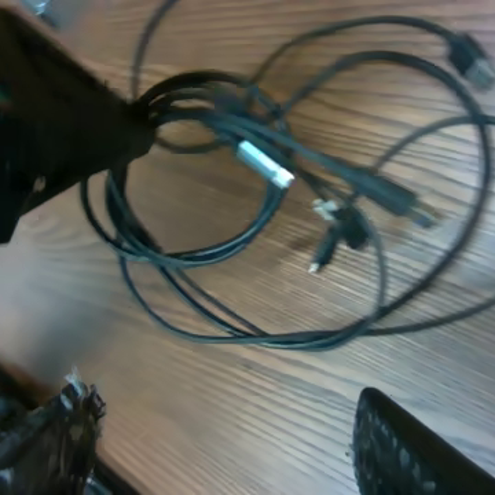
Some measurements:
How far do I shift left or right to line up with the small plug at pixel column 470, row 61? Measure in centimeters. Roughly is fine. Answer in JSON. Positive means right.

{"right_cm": 13}

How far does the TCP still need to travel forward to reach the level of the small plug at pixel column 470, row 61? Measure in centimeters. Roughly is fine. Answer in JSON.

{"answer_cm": 19}

